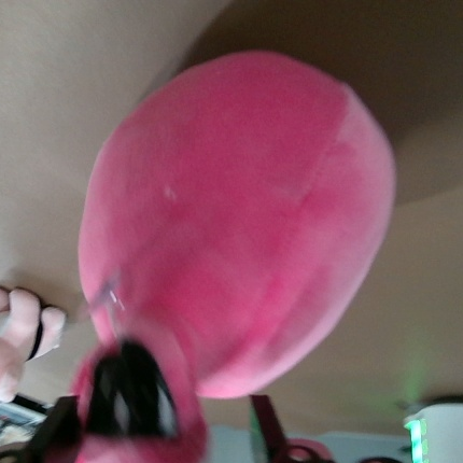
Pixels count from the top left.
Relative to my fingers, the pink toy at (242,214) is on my right.
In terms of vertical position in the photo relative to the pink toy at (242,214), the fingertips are further down.
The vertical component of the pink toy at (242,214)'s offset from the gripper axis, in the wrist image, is 7.7 cm up.
